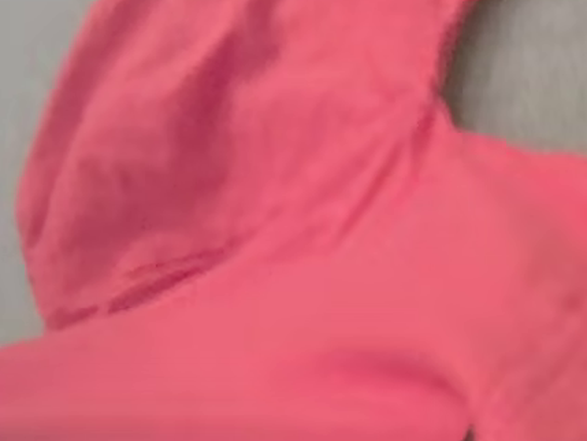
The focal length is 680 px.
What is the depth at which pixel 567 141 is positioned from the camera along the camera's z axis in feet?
0.69

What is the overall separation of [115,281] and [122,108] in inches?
2.59

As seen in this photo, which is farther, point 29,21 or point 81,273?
point 29,21

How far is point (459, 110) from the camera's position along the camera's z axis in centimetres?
23.6

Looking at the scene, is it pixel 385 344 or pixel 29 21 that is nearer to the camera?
pixel 385 344

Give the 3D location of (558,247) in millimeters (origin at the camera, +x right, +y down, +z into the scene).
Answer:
(66, 5, 165)

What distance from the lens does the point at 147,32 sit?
1.066ft

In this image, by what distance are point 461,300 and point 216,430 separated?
7.6 centimetres

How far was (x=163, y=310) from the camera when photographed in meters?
0.25

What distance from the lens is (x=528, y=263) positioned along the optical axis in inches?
6.44

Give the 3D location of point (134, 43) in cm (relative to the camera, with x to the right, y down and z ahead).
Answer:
(-6.0, -6.9, 32.7)

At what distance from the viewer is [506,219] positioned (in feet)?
0.60

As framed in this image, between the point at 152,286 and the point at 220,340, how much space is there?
0.246 ft

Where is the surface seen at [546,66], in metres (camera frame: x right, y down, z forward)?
(0.081, -0.052, 0.223)

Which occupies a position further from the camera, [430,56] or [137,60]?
[137,60]

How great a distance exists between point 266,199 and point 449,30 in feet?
0.28

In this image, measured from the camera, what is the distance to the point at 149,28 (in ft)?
1.07

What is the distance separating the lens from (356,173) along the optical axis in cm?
23.0

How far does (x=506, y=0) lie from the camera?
242mm

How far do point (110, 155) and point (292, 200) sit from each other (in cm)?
8.6

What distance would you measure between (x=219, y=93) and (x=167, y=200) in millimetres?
45

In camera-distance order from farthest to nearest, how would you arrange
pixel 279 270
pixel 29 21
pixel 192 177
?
pixel 29 21
pixel 192 177
pixel 279 270

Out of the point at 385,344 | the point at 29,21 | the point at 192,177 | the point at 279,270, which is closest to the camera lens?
the point at 385,344
